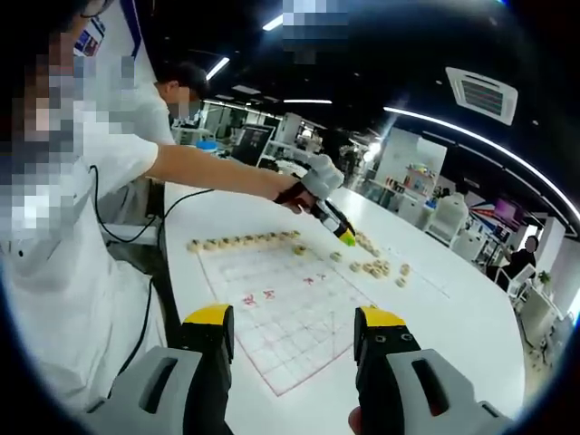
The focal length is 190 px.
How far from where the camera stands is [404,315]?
0.299 metres

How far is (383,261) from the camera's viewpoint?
0.491m

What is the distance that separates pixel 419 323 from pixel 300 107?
222.99 inches

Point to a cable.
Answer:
[145, 323]

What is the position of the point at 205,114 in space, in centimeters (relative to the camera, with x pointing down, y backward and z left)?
(-315.5, -460.4, 258.1)

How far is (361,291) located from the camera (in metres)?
0.349

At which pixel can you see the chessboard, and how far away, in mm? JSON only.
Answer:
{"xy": [290, 308], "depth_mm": 270}

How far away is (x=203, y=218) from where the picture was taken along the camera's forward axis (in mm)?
435

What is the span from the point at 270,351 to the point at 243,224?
1.077 feet

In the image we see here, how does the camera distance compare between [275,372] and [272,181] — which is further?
[272,181]

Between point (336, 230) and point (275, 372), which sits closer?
point (275, 372)

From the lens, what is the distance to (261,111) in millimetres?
4896

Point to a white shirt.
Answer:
(75, 228)

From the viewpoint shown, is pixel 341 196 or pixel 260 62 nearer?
pixel 341 196

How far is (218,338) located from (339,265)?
37.8 centimetres

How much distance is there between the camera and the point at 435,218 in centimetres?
209.2

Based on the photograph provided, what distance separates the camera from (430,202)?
3264 mm

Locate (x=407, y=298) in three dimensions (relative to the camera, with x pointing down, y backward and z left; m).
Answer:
(0.175, -0.354, -0.259)

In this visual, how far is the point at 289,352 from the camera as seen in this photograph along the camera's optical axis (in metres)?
0.199

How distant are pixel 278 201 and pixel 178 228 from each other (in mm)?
230
